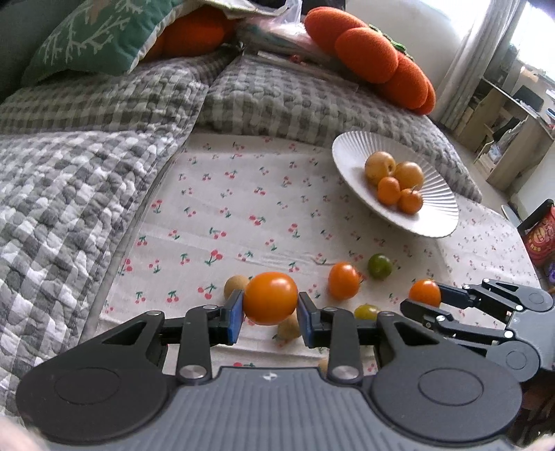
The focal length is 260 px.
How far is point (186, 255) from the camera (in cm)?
23.8
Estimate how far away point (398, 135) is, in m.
0.39
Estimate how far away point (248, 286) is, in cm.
14.7
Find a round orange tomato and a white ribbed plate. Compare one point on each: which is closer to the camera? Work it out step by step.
Round orange tomato: pixel (270, 295), depth: about 13.9 cm
White ribbed plate: pixel (436, 220), depth: about 30.4 cm
Compare the depths: 13.9 < 30.4
Answer: round orange tomato
